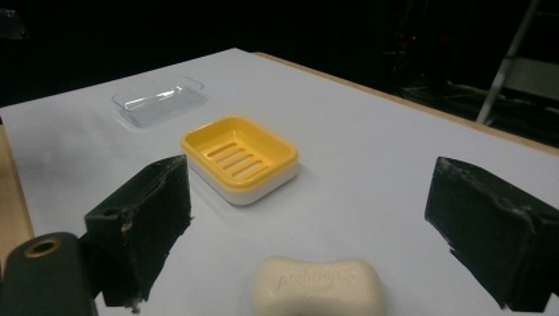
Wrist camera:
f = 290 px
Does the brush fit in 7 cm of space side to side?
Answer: I'd need a view that shows the brush, and this one doesn't.
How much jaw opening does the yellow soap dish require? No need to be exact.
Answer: Somewhere near 10 cm.
